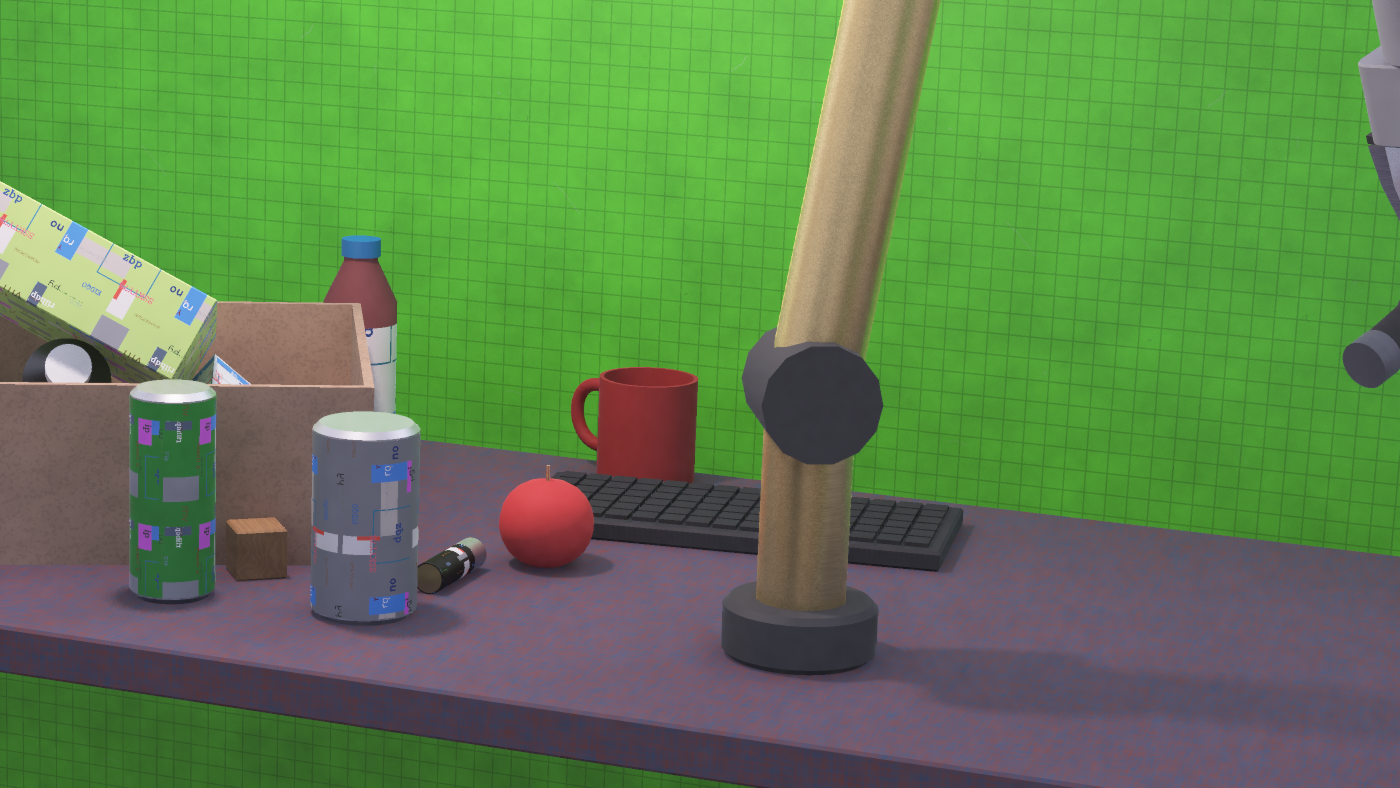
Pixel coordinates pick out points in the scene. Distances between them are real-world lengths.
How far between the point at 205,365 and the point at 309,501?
224 millimetres

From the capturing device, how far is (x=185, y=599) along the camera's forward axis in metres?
1.840

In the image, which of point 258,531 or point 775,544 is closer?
point 775,544

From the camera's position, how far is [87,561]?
1.921 metres

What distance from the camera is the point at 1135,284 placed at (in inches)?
91.07

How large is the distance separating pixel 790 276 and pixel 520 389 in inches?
31.13

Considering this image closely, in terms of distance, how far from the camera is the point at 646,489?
6.927 feet

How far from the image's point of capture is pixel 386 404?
7.440 feet

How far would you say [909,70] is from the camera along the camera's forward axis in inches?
67.03

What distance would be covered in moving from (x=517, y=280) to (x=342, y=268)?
0.258 metres

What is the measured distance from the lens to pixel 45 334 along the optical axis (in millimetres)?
2076

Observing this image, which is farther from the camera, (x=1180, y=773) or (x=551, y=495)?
(x=551, y=495)

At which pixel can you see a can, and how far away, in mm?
[365, 518], 1796 mm

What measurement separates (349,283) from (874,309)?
24.59 inches

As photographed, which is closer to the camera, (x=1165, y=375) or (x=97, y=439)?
(x=97, y=439)

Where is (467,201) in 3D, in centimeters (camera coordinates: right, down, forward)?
(-19.6, -16.2, 248.3)

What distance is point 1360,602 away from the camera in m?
1.958

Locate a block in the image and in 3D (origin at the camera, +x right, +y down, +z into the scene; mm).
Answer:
(256,549), at (-285, 100, 1897)

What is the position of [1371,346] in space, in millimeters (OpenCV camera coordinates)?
(393, -28, 1729)
